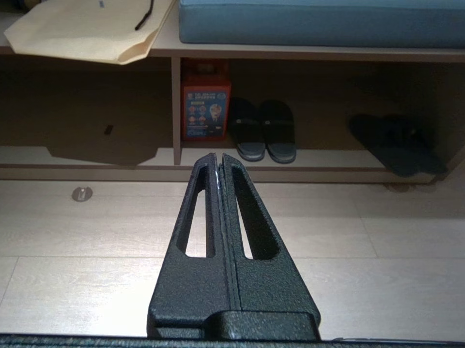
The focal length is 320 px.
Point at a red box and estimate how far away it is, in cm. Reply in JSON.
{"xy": [206, 104], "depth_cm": 88.7}
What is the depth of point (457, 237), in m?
0.863
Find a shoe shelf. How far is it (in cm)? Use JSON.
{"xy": [176, 115], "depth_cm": 78.2}
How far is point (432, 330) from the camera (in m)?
0.700
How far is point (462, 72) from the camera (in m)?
0.860
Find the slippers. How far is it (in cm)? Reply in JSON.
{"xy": [396, 144], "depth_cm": 94.8}
